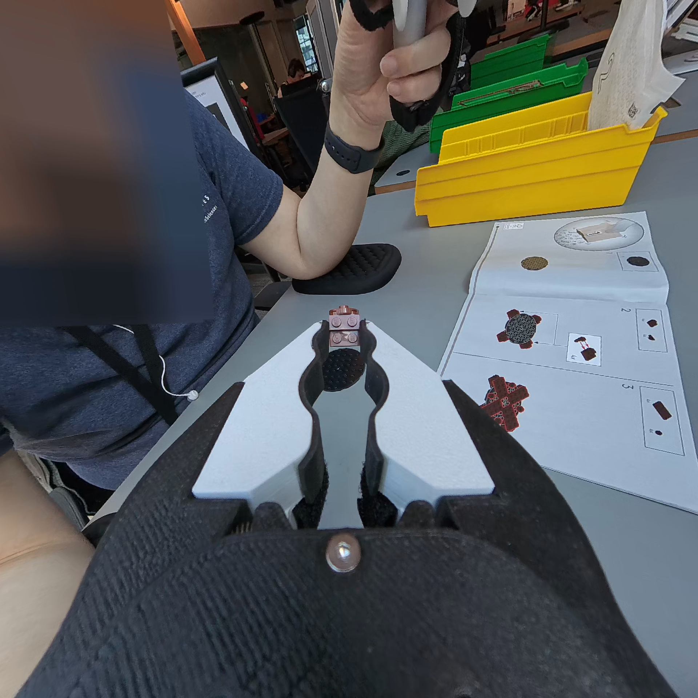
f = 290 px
* **farther of point (x=391, y=60) and point (x=370, y=555):** point (x=391, y=60)
* **distance from camera to point (x=613, y=2):** 443.4 centimetres
* **point (x=464, y=332) z distance from camera:** 32.4 centimetres
* **camera range to point (x=672, y=585):** 15.4 centimetres
* **farther of point (x=441, y=490) and point (x=242, y=341):** point (x=242, y=341)
